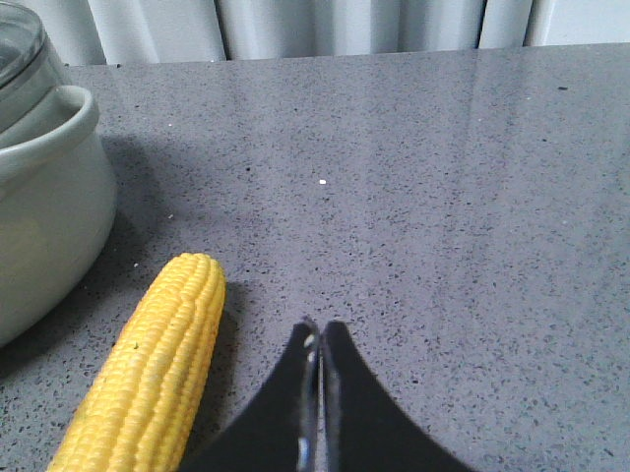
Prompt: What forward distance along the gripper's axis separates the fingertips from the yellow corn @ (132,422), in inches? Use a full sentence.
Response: Counting only the direction the gripper points, the yellow corn @ (132,422) is ahead of the jaw tips by 2 in.

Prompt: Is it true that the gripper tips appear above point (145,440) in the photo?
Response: Yes.

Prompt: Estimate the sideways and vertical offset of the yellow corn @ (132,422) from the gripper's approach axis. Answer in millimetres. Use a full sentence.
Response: Aligning the claw with the yellow corn @ (132,422) in the end effector's frame takes 74 mm left and 70 mm down.

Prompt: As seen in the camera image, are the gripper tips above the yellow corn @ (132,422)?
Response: Yes.

